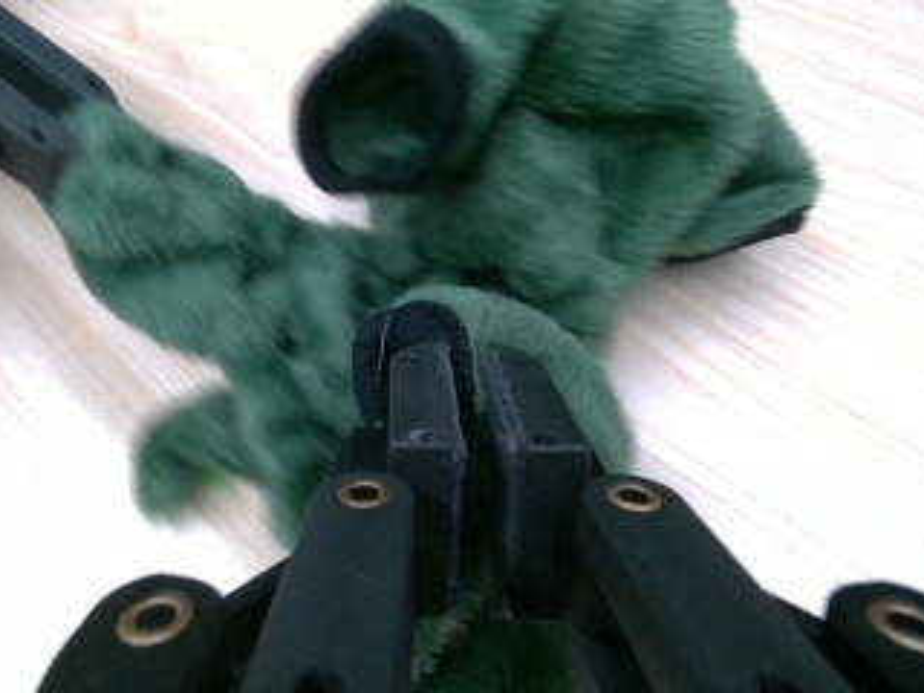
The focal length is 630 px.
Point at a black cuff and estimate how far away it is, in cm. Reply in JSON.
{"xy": [405, 36], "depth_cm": 10.4}
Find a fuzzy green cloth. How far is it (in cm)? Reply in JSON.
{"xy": [561, 140], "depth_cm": 13.0}
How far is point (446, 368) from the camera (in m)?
0.088
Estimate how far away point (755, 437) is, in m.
0.181
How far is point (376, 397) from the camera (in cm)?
9.7
